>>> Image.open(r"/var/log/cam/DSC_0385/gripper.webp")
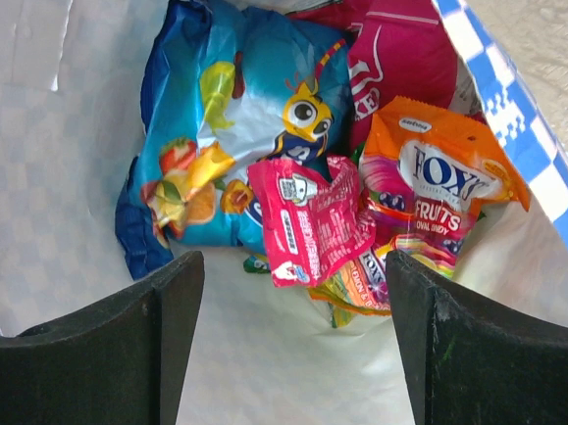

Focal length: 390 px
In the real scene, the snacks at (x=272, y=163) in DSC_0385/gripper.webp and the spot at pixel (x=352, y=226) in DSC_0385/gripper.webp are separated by 6.7 cm, point to point.
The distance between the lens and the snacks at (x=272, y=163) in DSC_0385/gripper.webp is 23.4 cm.
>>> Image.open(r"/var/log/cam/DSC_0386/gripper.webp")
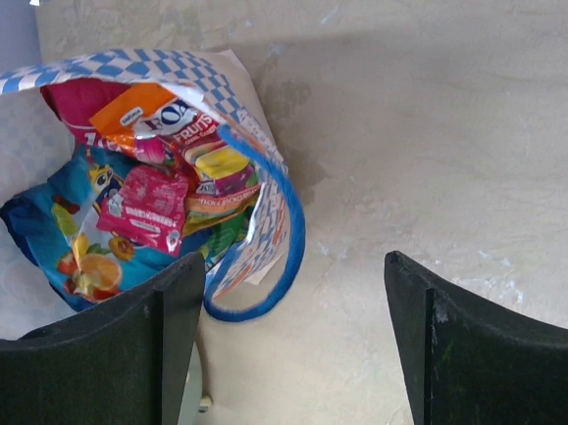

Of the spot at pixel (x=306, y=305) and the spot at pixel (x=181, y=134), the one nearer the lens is the spot at pixel (x=181, y=134).
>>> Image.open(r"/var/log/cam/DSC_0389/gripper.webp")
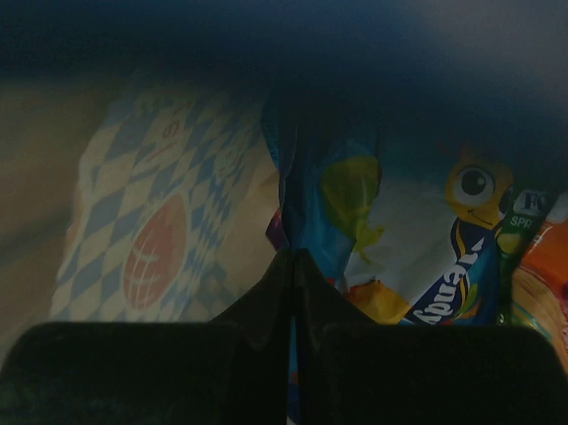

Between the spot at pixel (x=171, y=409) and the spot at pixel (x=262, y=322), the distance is 5.0 cm.
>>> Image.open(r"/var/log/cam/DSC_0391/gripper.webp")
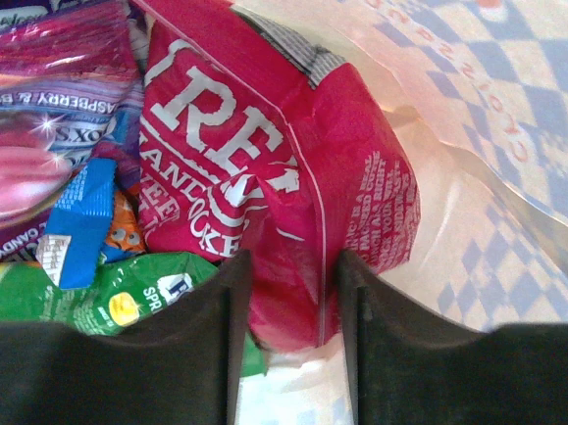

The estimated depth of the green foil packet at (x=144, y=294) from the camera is 16.5 cm.
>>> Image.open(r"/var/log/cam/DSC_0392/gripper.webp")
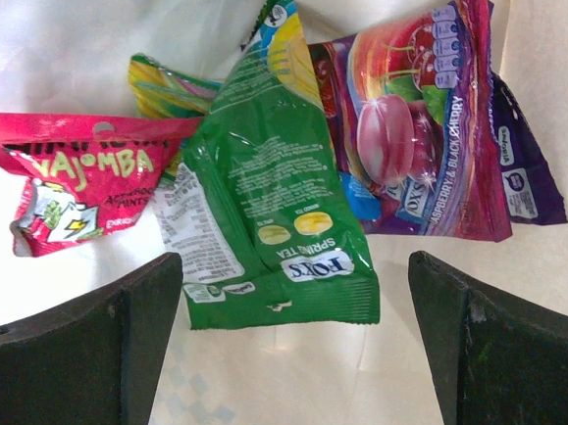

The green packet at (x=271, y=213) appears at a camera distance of 19.8 cm.
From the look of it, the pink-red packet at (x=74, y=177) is 18.1 cm from the camera.
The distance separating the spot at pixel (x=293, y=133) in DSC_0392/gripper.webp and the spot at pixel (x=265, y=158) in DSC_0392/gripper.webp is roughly 1.8 cm.
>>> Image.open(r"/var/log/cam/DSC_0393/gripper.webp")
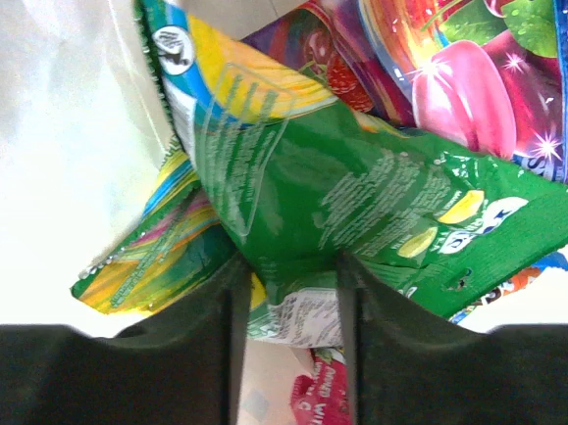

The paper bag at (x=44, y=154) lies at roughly 14.3 cm from the camera.
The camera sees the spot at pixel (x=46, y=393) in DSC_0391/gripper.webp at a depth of 3.4 cm.
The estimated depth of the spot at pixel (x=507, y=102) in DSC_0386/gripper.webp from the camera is 28.1 cm.
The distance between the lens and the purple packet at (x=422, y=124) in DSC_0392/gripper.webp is 21.4 cm.
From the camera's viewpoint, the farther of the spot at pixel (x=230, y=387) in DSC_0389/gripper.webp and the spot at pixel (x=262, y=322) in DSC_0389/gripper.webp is the spot at pixel (x=262, y=322) in DSC_0389/gripper.webp.
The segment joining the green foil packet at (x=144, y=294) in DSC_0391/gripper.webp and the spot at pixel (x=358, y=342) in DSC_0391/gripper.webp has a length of 10.6 cm.
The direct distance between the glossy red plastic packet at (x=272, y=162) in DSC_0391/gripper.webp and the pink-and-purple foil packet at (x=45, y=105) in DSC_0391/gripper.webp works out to 9.0 cm.
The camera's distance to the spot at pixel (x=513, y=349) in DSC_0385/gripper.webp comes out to 6.0 cm.
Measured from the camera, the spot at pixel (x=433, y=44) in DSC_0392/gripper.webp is 19.6 cm away.
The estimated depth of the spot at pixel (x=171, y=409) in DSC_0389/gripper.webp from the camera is 3.0 cm.
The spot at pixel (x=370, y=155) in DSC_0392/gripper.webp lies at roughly 22.7 cm from the camera.
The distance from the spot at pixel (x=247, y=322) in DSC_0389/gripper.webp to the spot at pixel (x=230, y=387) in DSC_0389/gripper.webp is 4.6 cm.
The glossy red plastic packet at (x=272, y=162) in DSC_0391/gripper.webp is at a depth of 13.8 cm.
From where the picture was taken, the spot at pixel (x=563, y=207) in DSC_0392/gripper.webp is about 19.9 cm away.
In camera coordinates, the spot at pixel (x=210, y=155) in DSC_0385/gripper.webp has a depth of 22.5 cm.
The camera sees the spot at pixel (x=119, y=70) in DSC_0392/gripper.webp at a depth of 20.2 cm.
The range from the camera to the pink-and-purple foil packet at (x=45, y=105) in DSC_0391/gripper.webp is 14.8 cm.
